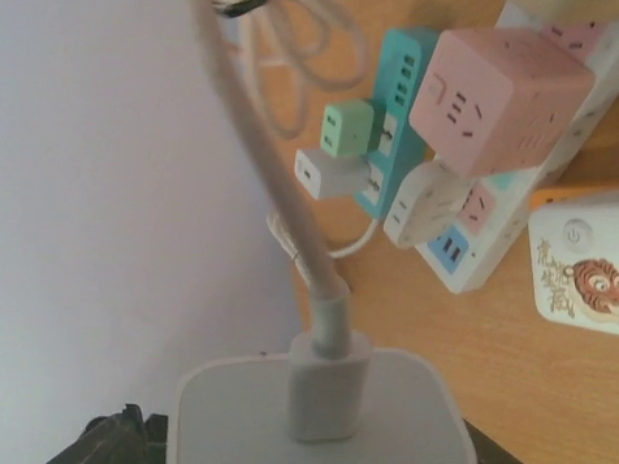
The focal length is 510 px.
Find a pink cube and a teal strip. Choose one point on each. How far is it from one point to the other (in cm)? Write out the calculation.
Pink cube: at (497, 95), depth ~ 24.4 cm
Teal strip: at (393, 121), depth ~ 41.1 cm
Offset across the image ~ 3.6 cm
Depth offset = 41.1 - 24.4 = 16.7 cm
Straight-line distance = sqrt(offset across the image**2 + depth offset**2) = sqrt(3.6**2 + 16.7**2) = 17.1 cm
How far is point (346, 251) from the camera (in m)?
0.564
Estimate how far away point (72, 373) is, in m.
0.675
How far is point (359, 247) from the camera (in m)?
0.539
